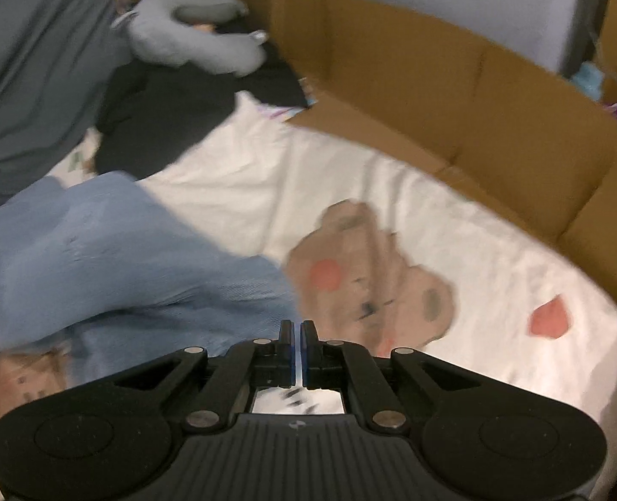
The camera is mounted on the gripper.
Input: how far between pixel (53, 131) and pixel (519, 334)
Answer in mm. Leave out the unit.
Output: 789
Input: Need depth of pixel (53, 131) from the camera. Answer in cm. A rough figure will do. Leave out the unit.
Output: 42
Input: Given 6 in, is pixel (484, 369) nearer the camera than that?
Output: No
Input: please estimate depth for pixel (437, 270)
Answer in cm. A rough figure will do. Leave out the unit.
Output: 35
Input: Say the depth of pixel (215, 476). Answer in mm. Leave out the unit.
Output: 40
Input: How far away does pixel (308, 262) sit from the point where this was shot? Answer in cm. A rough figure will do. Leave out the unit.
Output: 36
